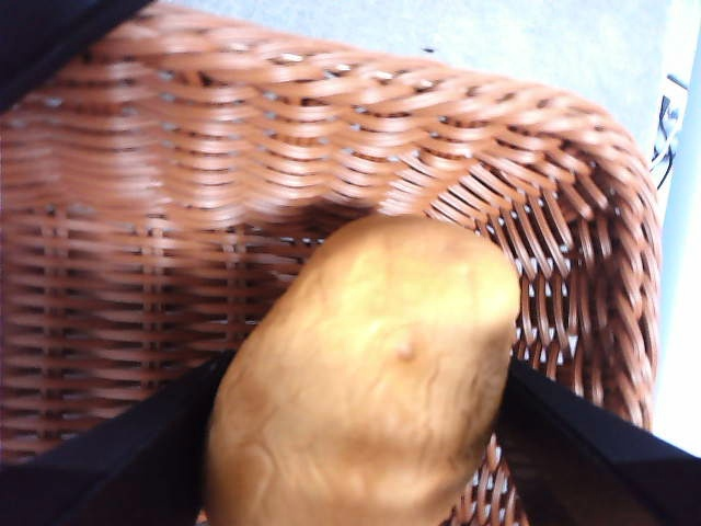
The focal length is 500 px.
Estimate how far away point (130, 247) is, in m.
0.15
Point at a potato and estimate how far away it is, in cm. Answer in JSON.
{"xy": [367, 378], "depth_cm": 9.0}
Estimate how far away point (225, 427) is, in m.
0.09
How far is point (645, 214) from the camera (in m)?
0.14
